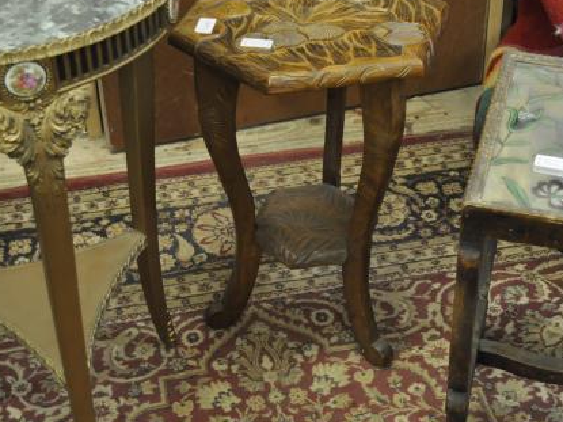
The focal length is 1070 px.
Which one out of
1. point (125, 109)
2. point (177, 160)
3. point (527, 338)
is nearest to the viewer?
point (125, 109)

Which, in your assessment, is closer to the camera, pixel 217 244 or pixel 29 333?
pixel 29 333

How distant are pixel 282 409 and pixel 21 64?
976 mm

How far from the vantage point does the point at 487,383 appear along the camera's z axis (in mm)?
2188

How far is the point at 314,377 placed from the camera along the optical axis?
7.21 feet

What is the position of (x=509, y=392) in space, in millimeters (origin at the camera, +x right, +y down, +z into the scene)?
(461, 368, 2161)

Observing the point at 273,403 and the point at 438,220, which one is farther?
the point at 438,220

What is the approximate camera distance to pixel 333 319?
2.34 meters

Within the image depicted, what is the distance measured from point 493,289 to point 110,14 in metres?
1.24

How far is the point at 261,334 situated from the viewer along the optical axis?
2301 millimetres

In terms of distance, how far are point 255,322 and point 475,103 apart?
1.05 m

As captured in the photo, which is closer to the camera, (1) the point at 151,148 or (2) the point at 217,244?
(1) the point at 151,148

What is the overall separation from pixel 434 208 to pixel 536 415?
67 centimetres

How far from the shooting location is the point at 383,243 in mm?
2536

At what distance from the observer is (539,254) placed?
2492 millimetres

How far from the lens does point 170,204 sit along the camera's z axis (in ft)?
8.74

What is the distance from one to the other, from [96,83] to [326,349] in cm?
98

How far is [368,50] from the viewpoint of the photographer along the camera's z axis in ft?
5.95

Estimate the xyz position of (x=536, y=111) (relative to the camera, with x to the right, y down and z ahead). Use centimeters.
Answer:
(43, -17, 180)

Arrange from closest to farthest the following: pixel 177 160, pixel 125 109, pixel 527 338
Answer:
1. pixel 125 109
2. pixel 527 338
3. pixel 177 160

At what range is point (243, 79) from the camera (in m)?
1.80

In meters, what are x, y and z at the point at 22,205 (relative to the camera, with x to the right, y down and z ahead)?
(-0.64, -0.01, 2.68)

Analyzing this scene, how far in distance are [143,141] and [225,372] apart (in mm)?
551
